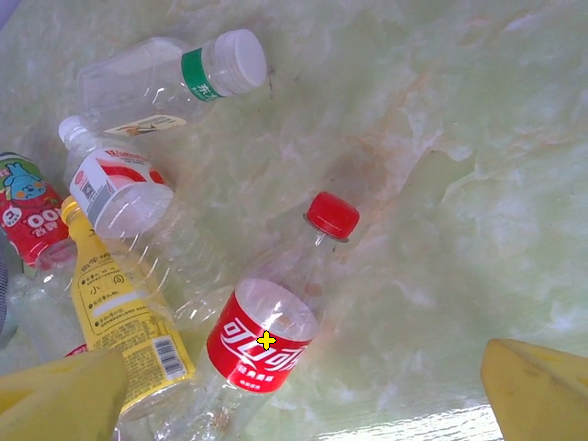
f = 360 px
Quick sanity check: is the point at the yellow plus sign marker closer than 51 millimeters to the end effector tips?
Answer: No
